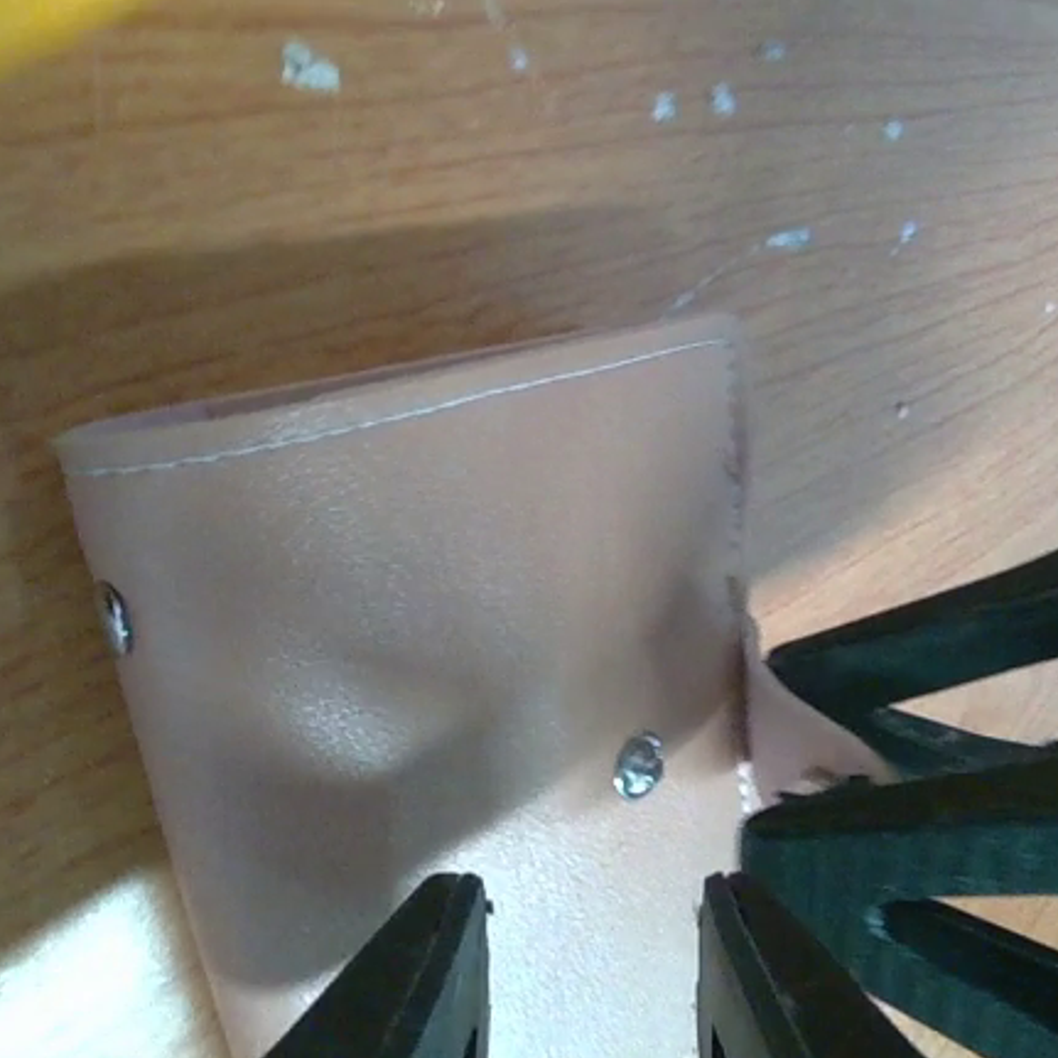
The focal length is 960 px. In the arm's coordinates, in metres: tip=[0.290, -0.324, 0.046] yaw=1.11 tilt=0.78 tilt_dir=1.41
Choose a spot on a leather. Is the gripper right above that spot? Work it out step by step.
Leather: at (418, 590)
Going straight down, the gripper lands at: (486, 872)
Gap right in the picture ≈ -0.009 m
Gap up in the picture ≈ 0.034 m
Picture right, in the arm's axes = (cos(yaw), sin(yaw)) = (cos(1.11), sin(1.11)) = (0.445, 0.896)
Picture up, in the arm's axes = (-sin(yaw), cos(yaw)) = (-0.896, 0.445)
Move = gap right · picture right + gap up · picture up = -0.009 · (0.445, 0.896) + 0.034 · (-0.896, 0.445) = (-0.034, 0.007) m
Goal = tip + move = (0.290, -0.324) + (-0.034, 0.007) = (0.256, -0.317) m
Length of the move = √((-0.034)² + 0.007²) = 0.035 m
Lined up (within 0.02 m)? 0.035 ≥ 0.02, so no
